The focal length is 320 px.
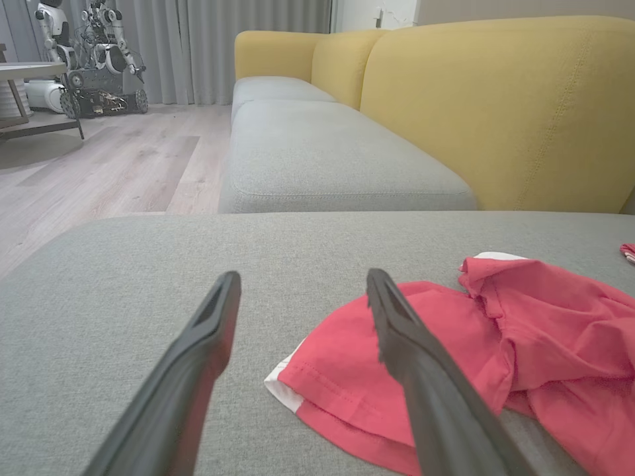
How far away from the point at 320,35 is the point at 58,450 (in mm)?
2967

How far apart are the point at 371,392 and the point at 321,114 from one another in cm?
111.7

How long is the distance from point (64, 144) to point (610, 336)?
2.539 m

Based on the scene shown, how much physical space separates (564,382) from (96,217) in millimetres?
1392

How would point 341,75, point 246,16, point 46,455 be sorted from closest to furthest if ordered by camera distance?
point 46,455 < point 341,75 < point 246,16

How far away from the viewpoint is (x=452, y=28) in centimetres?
96.0

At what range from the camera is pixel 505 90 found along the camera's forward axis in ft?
2.323

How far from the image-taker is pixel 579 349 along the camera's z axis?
201 mm

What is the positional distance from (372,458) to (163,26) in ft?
12.594

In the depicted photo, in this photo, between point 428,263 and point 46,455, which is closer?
point 46,455

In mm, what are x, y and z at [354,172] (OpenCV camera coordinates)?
(77, -140, 701)

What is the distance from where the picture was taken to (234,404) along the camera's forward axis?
0.686 feet

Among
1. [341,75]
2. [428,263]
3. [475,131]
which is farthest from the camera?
[341,75]

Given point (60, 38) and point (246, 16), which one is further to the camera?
point (246, 16)

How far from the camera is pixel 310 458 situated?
0.187 m

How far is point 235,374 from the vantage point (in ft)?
0.748

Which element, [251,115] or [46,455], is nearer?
[46,455]

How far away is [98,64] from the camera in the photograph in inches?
104.90

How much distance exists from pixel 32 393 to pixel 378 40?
64.40 inches

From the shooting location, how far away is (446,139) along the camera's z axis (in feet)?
2.982

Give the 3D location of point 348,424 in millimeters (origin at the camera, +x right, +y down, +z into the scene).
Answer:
(20, 119, 201)

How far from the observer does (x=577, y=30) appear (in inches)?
23.32

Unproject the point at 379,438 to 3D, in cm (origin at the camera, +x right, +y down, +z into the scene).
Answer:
(3.8, 12.3, 19.4)
